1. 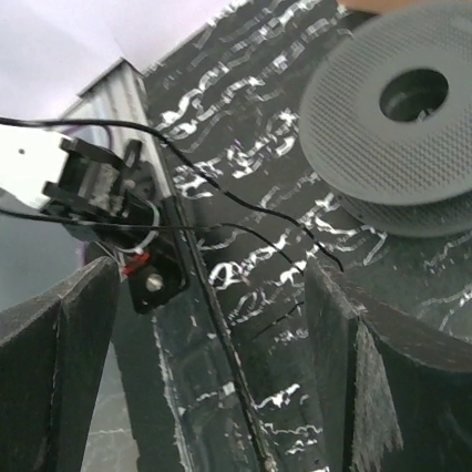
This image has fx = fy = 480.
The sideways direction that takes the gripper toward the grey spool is right.
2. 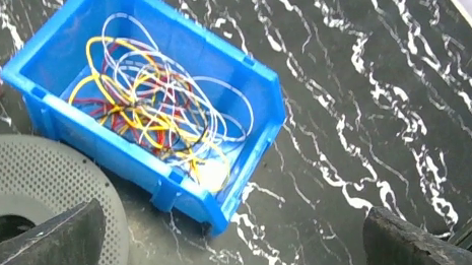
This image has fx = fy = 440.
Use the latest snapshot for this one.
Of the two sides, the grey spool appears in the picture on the left.
